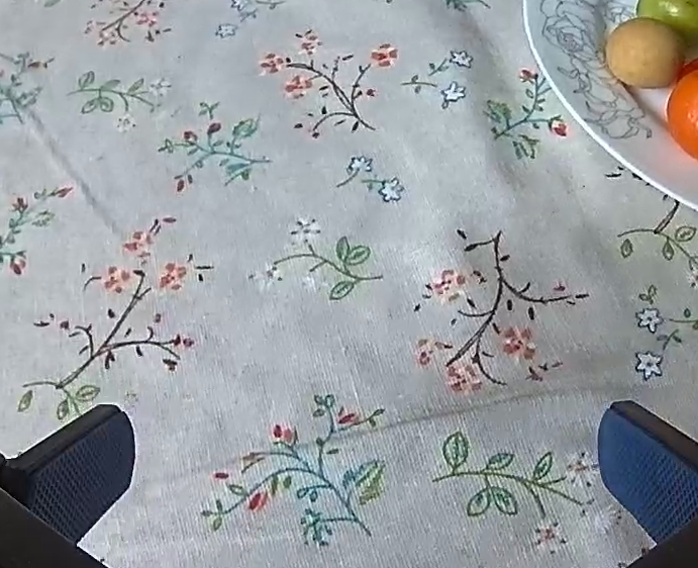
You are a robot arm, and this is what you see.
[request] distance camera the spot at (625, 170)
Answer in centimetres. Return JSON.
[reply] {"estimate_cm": 24.8}
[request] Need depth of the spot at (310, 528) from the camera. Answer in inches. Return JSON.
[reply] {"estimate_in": 7.9}
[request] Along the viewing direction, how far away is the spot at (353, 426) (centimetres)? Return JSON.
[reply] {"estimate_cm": 21.5}
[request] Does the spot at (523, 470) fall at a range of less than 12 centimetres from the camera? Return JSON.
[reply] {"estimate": false}
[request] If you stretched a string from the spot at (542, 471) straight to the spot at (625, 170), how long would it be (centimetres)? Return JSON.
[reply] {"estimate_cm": 11.1}
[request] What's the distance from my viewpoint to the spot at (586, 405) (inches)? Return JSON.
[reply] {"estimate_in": 8.2}
